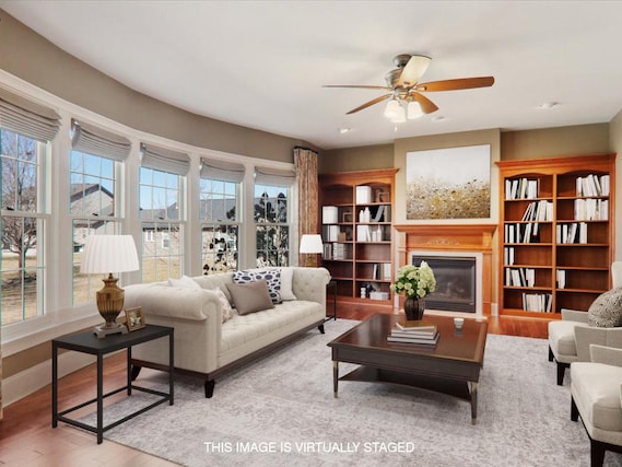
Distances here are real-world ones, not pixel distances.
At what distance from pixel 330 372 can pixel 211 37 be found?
9.93ft

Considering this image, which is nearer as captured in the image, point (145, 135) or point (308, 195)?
point (145, 135)

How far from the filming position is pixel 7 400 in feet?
9.59

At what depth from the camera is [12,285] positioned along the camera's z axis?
3156 millimetres

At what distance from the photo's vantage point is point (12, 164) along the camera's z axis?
317cm

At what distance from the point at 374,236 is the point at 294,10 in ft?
15.3

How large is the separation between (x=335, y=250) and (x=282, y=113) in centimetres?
289

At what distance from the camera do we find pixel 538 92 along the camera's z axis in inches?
174

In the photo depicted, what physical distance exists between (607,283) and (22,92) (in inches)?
282

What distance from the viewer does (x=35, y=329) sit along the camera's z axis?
3.26m

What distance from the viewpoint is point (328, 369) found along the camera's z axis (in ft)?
12.2

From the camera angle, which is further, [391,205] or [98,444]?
[391,205]

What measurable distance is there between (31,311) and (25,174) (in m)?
1.13

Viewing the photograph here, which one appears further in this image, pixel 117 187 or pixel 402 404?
pixel 117 187

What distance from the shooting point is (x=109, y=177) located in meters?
4.20

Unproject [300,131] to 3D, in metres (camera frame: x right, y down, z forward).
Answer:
(-0.17, -1.59, 6.25)

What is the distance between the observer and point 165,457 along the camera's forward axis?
89.1 inches

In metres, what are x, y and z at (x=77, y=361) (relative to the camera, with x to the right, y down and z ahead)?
(-2.15, 1.17, 3.66)

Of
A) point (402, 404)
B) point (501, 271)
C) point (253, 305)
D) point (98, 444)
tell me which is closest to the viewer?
point (98, 444)

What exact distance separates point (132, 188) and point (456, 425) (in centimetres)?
381

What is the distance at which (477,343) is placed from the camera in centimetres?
306

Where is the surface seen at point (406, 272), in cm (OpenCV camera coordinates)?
(84, 35, 355)

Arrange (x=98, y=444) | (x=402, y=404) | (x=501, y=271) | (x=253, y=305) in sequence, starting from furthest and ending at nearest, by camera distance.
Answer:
(x=501, y=271) > (x=253, y=305) > (x=402, y=404) > (x=98, y=444)
